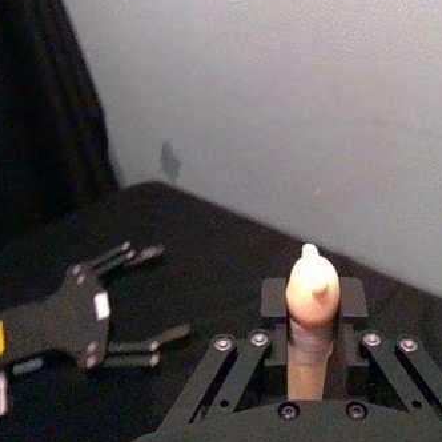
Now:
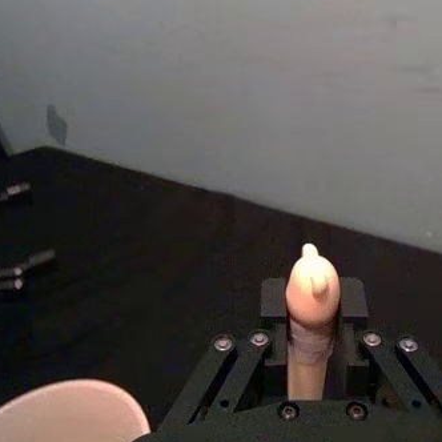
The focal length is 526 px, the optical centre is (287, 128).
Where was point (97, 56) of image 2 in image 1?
[220, 103]
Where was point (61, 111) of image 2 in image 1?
[176, 148]
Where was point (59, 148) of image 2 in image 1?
[170, 184]
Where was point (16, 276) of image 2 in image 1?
[152, 351]
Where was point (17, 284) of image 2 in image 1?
[153, 361]
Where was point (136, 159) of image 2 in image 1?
[248, 206]
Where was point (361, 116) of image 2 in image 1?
out of view
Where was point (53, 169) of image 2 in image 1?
[166, 208]
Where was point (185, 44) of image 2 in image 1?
[315, 102]
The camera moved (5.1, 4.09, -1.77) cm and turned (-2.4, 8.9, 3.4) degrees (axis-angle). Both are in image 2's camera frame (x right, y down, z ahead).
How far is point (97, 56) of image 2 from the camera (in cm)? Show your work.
Match in image 1: (220, 103)
Lens distortion: small
Corrected for the turn = (220, 103) rotated by (2.4, -8.9, -3.4) degrees = (132, 86)
Shift in x = 132 − 97 = 35 px
Pixels from centre = 132 − 287 = -155 px
Depth = (focal length × move right − pixels from centre × move ahead) / shift = (526 × 5.1 − (-155) × (-1.77)) / 35 = (2682.6 − 274.35) / 35 = 2408.25 / 35 = 68.8 cm
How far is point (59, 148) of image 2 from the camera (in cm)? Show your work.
Match in image 1: (170, 184)
Lens distortion: small
Corrected for the turn = (170, 184) rotated by (2.4, -8.9, -3.4) degrees = (84, 174)
Shift in y = 174 − 148 = 26 px
Pixels from centre = 174 − 128 = 46 px
Depth = (focal length × move down − pixels from centre × move ahead) / shift = (526 × 4.09 − 46 × (-1.77)) / 26 = (2151.34 − (-81.42)) / 26 = 2232.76 / 26 = 85.9 cm
